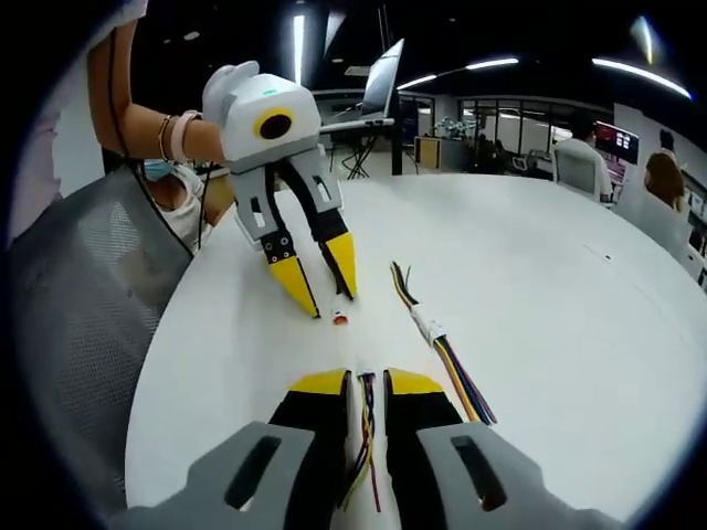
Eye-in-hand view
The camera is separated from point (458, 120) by 474 centimeters.
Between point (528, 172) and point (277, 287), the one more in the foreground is point (277, 287).
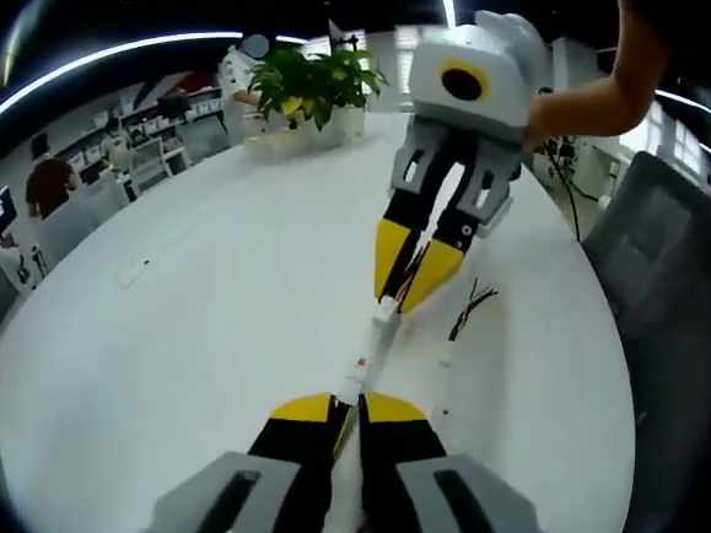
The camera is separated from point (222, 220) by 38 centimeters.
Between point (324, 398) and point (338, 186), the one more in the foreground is point (324, 398).
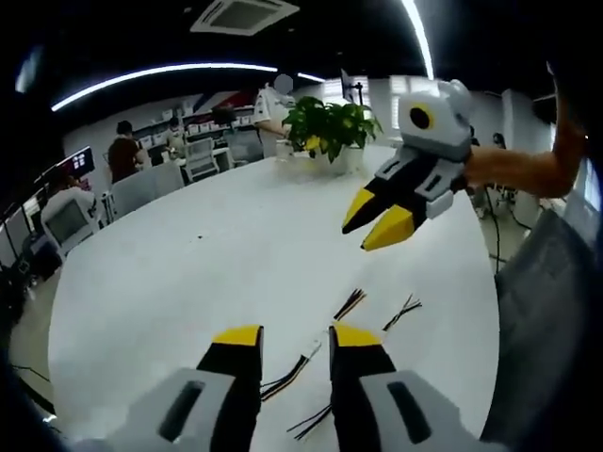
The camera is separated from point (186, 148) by 229 centimeters.
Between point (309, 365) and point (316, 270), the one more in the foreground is point (309, 365).
